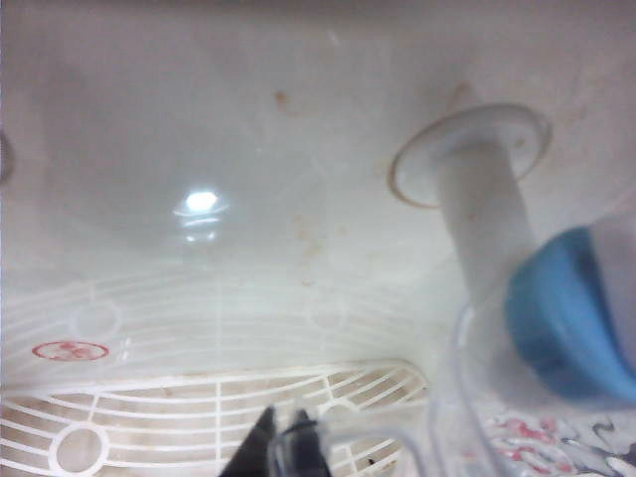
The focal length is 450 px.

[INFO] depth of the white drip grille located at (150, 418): 22 cm
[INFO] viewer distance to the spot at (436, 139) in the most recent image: 9 cm
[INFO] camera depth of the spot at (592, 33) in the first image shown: 8 cm
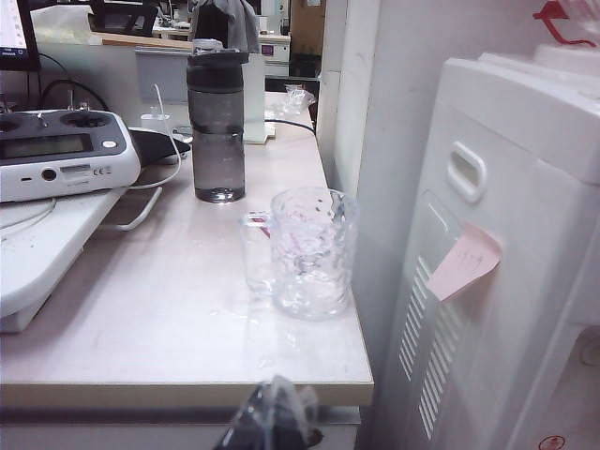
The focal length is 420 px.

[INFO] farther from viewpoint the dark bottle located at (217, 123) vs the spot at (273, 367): the dark bottle located at (217, 123)
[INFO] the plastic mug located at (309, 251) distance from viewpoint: 35 cm
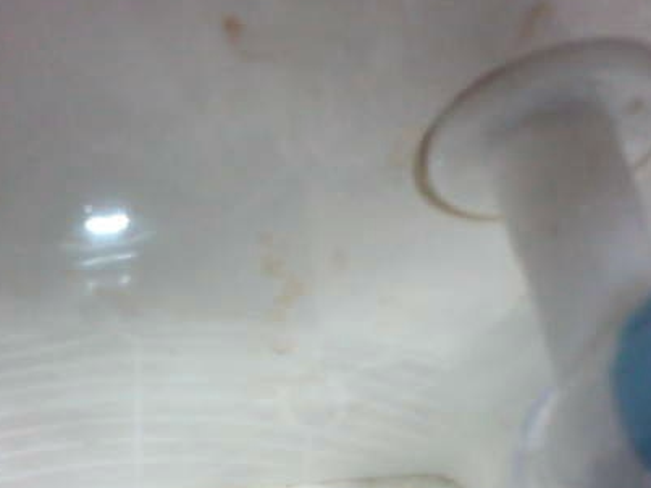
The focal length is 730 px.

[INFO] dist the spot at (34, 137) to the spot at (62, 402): 9 cm
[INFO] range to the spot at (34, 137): 8 cm
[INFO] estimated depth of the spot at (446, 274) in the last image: 12 cm
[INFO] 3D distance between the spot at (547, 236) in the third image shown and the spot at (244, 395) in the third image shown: 8 cm
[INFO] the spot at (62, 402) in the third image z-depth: 15 cm
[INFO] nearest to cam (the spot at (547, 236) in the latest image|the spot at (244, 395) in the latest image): the spot at (547, 236) in the latest image
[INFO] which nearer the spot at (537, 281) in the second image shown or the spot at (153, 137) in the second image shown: the spot at (537, 281) in the second image shown
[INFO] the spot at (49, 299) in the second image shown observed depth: 39 cm
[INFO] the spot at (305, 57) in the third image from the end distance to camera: 7 cm
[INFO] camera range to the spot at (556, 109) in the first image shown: 9 cm
